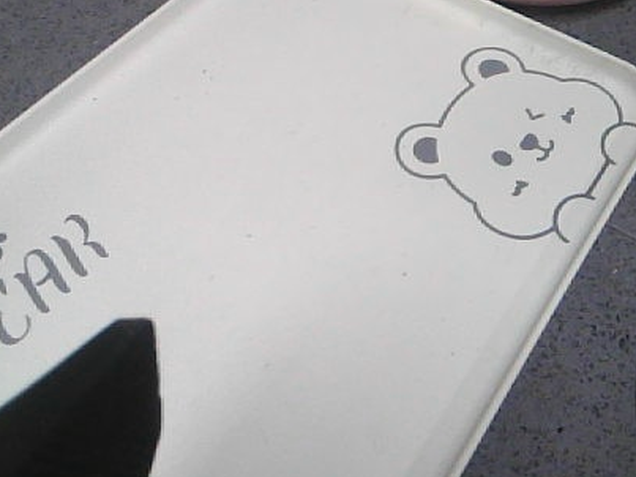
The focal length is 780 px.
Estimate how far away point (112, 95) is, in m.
0.41
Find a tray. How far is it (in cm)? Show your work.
Position in the image: (335, 168)
Endpoints: (19, 117), (501, 397)
Span in the image = sqrt((501 - 19)**2 + (397 - 117)**2) = 557 px
Real span ~ 26.5 cm
Depth = focal length * real span / span in the image = 780 * 26.5 / 557 = 37.1 cm
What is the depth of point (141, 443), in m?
0.11
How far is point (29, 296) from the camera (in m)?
0.34
